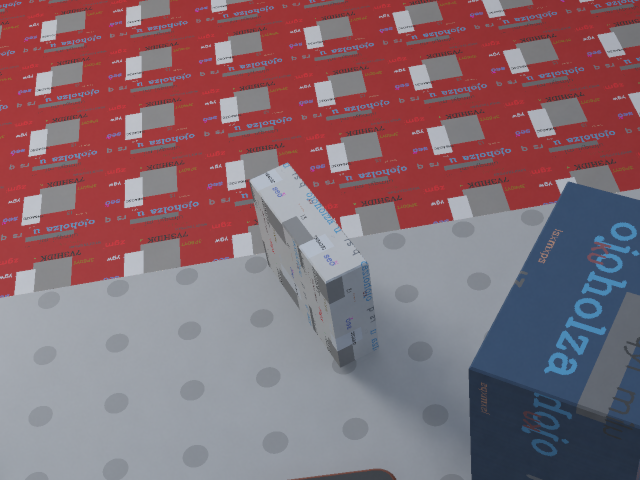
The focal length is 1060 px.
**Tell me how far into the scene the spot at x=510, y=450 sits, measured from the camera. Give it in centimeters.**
39.1

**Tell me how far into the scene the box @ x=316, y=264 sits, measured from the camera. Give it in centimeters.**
53.8

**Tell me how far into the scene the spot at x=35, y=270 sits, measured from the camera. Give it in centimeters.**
192.1

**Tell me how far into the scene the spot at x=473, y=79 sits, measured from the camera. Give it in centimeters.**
214.4

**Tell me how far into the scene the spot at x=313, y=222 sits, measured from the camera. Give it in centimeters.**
55.8

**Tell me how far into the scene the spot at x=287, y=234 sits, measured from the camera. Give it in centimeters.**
55.9

